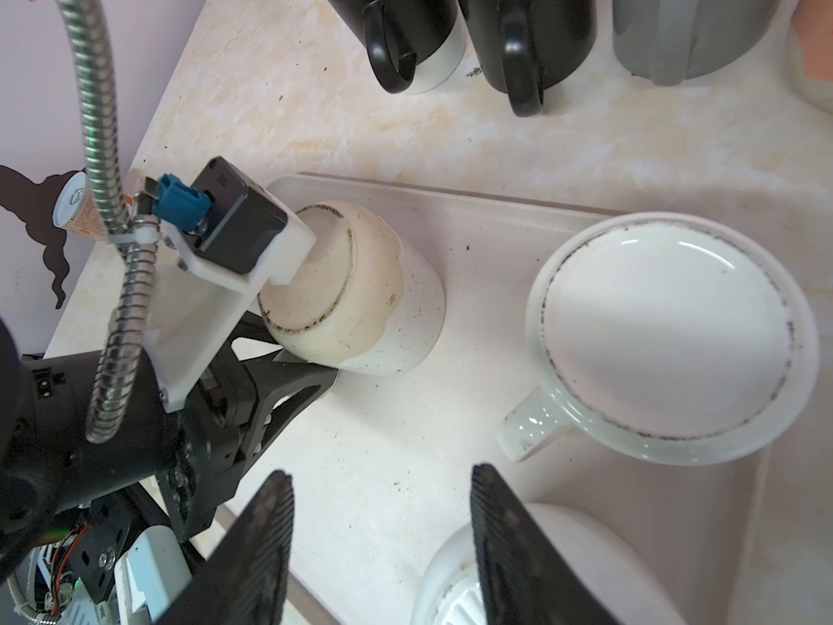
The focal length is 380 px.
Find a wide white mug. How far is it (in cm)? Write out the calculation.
Location: (666, 331)
Opposite edges: (641, 458), (703, 218)
Span in the image = sqrt((703 - 641)**2 + (458 - 218)**2) = 248 px
True span ~ 7.9 cm
Distance from the camera = focal length * true span / span in the image = 380 * 7.9 / 248 = 12.1 cm
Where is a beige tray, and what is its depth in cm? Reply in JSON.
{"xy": [411, 419], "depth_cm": 24.3}
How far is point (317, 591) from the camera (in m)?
0.241
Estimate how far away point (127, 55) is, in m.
0.614
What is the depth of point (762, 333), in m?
0.113
